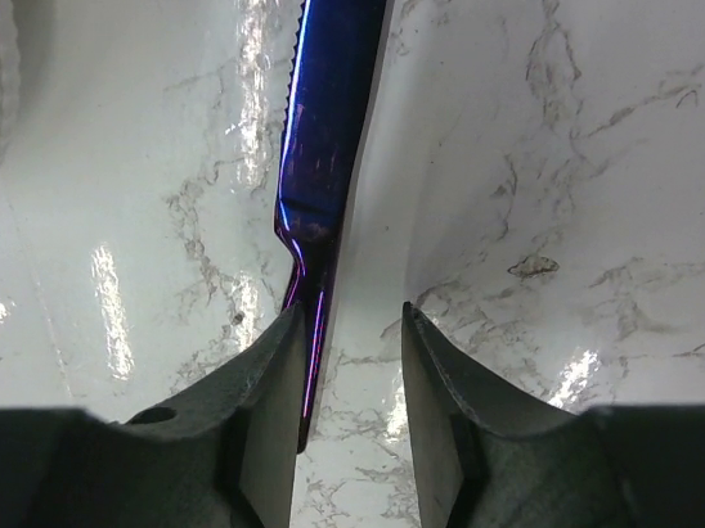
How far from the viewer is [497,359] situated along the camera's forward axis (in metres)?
0.161

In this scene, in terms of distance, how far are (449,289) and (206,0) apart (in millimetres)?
99

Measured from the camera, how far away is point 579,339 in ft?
0.495

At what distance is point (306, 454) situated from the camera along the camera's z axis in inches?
8.27

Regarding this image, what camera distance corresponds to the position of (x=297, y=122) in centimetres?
12.4

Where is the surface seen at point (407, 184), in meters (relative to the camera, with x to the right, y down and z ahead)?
(0.014, -0.021, 0.131)

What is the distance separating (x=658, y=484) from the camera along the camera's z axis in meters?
0.031

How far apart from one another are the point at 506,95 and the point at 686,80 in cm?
3.8

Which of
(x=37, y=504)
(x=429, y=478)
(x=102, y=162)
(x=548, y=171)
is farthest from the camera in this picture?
(x=102, y=162)

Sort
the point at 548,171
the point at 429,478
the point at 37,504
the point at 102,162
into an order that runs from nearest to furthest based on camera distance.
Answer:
the point at 37,504 < the point at 429,478 < the point at 548,171 < the point at 102,162

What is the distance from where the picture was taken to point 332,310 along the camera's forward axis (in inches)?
6.35

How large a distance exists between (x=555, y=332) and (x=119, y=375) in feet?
0.538

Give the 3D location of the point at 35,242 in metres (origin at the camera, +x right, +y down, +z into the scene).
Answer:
(-0.106, -0.007, 0.168)

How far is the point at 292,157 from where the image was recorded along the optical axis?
0.129 m

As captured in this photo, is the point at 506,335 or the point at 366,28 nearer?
the point at 366,28

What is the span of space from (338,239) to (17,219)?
4.22 inches

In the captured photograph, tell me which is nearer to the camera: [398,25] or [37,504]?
[37,504]

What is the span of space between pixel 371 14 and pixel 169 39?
50 millimetres

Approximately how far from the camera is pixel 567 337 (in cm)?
15.1

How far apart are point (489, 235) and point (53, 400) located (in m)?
0.200

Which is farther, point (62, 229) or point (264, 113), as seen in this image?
point (62, 229)

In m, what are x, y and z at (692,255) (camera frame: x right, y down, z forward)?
(0.088, -0.002, 0.128)

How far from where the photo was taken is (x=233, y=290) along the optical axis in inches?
6.46
